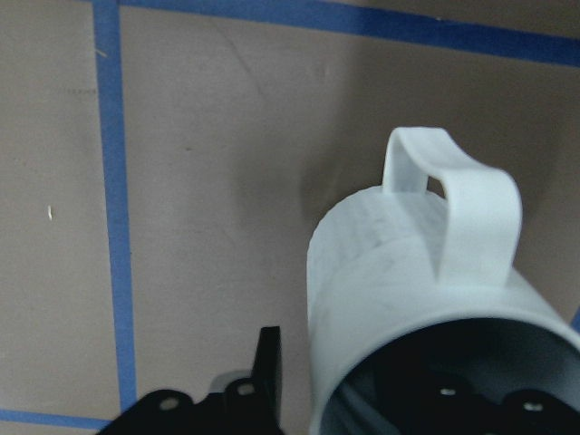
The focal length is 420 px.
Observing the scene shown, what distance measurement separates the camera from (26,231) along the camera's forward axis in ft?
0.656

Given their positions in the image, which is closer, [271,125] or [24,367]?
[271,125]

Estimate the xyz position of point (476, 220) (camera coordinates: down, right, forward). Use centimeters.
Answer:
(0.1, 4.4, 10.5)

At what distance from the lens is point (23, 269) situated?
8.24 inches

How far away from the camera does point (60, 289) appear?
0.215m

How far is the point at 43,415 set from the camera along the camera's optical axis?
255 millimetres

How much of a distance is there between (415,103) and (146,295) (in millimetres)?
159

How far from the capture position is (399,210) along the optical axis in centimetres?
16.0

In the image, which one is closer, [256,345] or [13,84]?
[13,84]

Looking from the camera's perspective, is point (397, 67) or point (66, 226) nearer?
point (397, 67)

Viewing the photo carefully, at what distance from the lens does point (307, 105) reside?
175 mm

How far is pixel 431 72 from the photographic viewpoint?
0.170 m

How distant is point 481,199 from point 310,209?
0.100 m

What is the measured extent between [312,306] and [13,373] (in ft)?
0.638

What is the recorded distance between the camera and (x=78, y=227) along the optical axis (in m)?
0.199

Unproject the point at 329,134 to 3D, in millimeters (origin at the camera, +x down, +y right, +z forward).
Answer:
(-35, 14, 181)

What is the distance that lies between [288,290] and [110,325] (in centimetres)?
9.8

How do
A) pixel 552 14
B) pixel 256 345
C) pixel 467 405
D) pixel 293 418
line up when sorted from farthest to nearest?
pixel 293 418 > pixel 256 345 > pixel 552 14 > pixel 467 405

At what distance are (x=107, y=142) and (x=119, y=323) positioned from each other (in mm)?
99

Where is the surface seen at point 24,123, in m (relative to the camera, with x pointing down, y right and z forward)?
(-0.039, -0.115, 0.177)

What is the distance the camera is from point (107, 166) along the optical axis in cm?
18.6

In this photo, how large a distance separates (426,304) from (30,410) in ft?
0.854

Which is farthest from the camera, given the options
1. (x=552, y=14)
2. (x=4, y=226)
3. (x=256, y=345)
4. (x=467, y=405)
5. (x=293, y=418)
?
(x=293, y=418)
